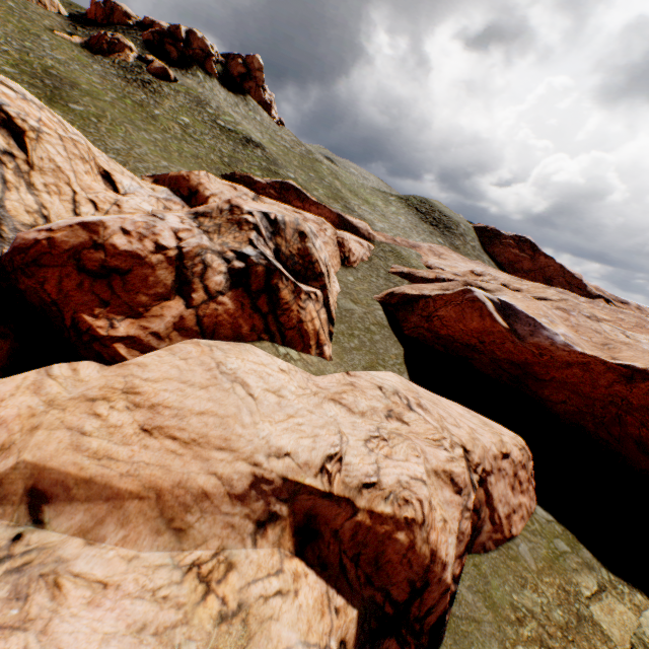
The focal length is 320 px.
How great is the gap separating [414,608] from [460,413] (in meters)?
9.89

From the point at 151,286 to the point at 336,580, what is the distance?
12057 mm

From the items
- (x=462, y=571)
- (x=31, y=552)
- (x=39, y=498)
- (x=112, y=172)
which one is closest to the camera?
(x=31, y=552)

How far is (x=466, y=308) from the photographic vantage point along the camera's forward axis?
22.6 meters

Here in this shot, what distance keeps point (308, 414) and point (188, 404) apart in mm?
4220

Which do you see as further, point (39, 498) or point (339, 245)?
point (339, 245)

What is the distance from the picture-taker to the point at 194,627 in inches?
259

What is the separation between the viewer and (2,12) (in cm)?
3747

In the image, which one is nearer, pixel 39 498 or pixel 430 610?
pixel 39 498

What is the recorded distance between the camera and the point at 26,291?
38.5ft

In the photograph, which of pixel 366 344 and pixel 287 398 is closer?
pixel 287 398

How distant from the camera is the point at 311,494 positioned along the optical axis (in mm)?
9344

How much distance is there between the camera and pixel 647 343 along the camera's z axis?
95.1 ft

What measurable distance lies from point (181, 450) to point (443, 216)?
2467 inches

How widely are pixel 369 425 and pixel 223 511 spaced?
5952mm

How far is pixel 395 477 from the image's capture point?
10156 millimetres

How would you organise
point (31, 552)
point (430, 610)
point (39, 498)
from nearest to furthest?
point (31, 552)
point (39, 498)
point (430, 610)

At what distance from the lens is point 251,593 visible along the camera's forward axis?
24.5ft

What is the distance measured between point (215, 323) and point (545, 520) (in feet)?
61.7

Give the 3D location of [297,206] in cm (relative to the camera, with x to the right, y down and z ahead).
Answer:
(-290, -1276, 3506)

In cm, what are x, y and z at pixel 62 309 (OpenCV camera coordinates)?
(-956, -54, 1184)

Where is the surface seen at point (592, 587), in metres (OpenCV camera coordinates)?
(11.86, 11.64, 14.35)

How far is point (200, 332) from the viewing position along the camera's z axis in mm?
13641
